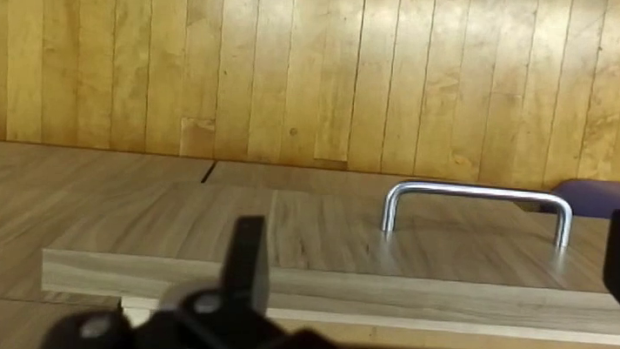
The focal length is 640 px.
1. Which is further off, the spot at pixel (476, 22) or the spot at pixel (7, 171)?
spot at pixel (476, 22)
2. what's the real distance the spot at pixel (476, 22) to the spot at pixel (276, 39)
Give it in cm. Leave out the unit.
32.5
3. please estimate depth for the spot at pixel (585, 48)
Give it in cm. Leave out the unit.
105.2
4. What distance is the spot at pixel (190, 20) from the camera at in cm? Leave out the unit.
101.0
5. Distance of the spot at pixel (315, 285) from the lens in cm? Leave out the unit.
29.5
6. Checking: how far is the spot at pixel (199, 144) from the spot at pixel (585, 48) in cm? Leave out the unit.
65.5
